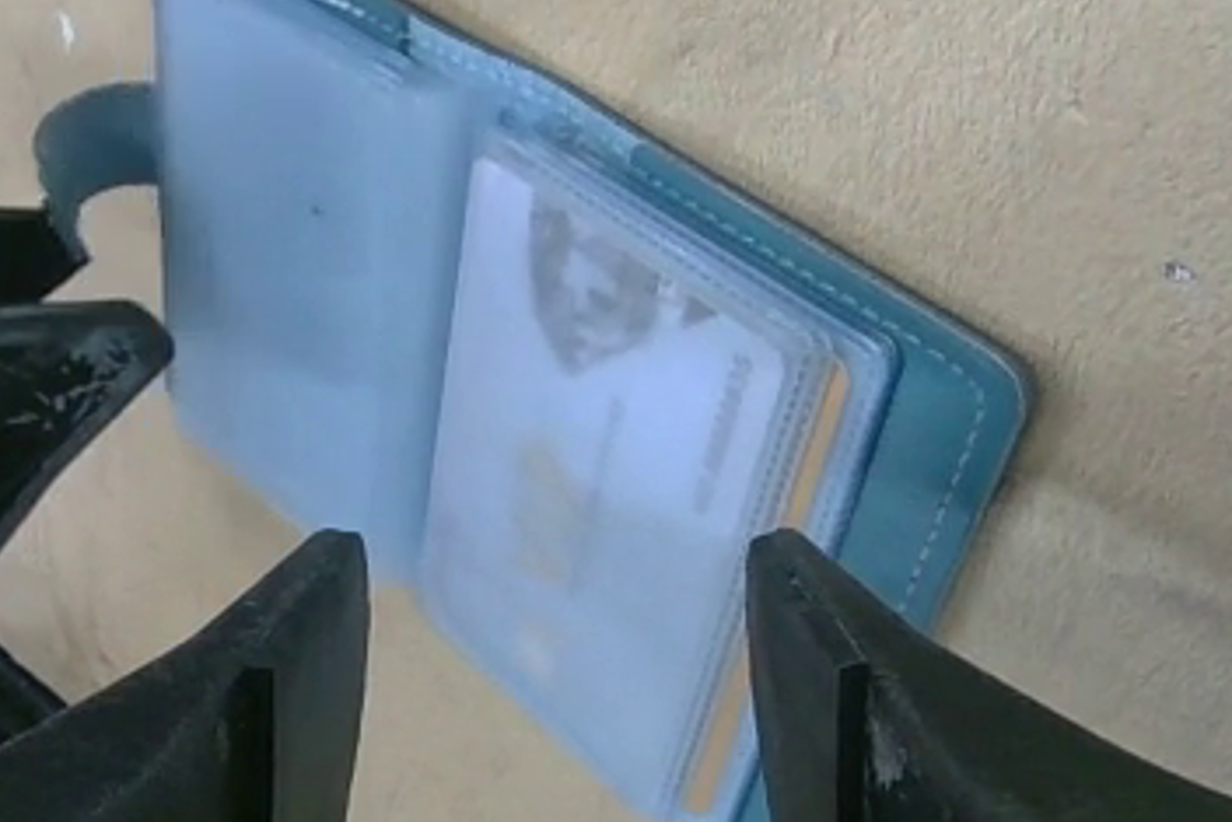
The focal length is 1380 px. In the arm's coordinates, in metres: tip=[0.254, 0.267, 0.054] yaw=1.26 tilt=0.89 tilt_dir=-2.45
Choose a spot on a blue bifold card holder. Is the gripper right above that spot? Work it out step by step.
Blue bifold card holder: at (509, 348)
Going straight down, the gripper lands at: (732, 463)
Gap right in the picture ≈ -0.040 m
Gap up in the picture ≈ 0.003 m
Picture right, in the arm's axes = (cos(yaw), sin(yaw)) = (cos(1.26), sin(1.26)) = (0.306, 0.952)
Picture up, in the arm's axes = (-sin(yaw), cos(yaw)) = (-0.952, 0.306)
Move = gap right × picture right + gap up × picture up = -0.040 × (0.306, 0.952) + 0.003 × (-0.952, 0.306) = (-0.015, -0.037) m
Target = tip + move = (0.254, 0.267) + (-0.015, -0.037) = (0.239, 0.230) m
Distance to move = √((-0.015)² + (-0.037)²) = 0.040 m
Lined up (within 0.02 m)? 0.040 ≥ 0.02, so no
